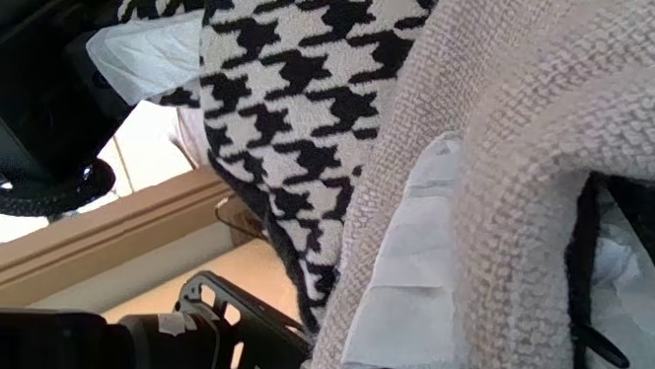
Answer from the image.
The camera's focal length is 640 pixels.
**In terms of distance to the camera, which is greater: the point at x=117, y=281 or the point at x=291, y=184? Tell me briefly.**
The point at x=117, y=281 is the more distant one.

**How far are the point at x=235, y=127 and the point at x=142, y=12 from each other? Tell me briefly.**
That's roughly 6.5 cm.

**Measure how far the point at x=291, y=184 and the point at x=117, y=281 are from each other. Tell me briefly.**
About 131.7 cm apart.

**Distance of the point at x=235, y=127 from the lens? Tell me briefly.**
Its depth is about 20.3 cm.

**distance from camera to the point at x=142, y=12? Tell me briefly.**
23.6 cm.

